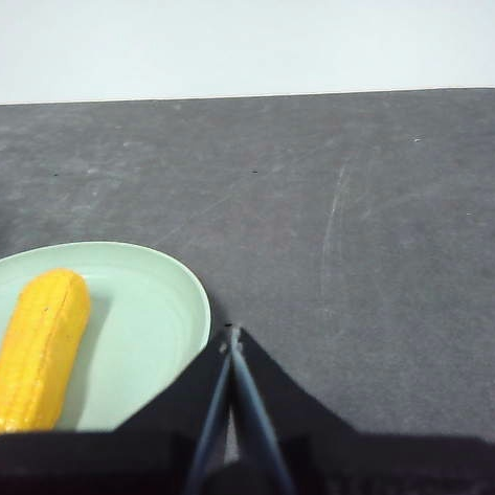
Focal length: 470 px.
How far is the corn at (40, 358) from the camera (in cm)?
24.8
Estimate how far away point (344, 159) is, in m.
0.52
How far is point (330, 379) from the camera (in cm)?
27.1
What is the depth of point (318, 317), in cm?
31.5
